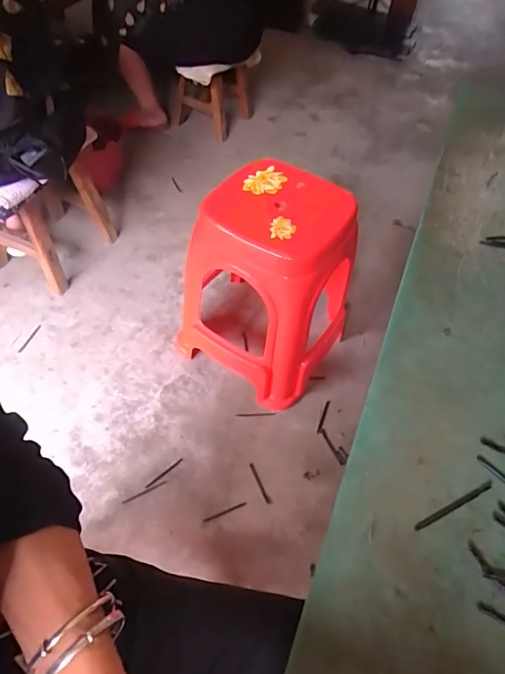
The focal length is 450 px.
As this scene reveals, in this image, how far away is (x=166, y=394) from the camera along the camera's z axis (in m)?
1.199

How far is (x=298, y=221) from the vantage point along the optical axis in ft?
3.055

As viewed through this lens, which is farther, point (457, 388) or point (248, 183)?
point (248, 183)

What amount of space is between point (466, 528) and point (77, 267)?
138.0 cm

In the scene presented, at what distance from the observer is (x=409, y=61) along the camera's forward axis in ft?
6.329

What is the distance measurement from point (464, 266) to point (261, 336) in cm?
68.9

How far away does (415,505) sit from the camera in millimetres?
461

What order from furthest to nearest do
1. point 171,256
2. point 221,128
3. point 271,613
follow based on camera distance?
point 221,128 > point 171,256 > point 271,613

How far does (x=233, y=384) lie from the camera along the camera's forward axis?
122.0 cm

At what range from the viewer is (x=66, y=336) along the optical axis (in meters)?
1.290

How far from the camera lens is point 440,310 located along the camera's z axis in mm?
620

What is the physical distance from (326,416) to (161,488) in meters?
0.453

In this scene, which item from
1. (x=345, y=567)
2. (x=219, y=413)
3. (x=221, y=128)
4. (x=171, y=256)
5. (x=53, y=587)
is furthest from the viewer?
(x=221, y=128)

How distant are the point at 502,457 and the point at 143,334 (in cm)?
103.2

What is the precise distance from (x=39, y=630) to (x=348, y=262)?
0.962 meters

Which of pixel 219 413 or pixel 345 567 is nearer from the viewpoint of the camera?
pixel 345 567

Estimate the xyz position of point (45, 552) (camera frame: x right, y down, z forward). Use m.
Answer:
(-0.138, 0.143, 0.298)

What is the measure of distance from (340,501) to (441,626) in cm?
13.3

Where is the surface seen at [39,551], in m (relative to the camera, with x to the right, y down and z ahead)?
(-0.141, 0.142, 0.297)

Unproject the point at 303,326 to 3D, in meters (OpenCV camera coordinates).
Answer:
(0.115, -0.023, 1.009)

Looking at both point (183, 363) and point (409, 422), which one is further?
point (183, 363)

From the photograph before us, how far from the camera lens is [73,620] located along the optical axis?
0.277 m

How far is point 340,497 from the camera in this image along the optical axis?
452mm
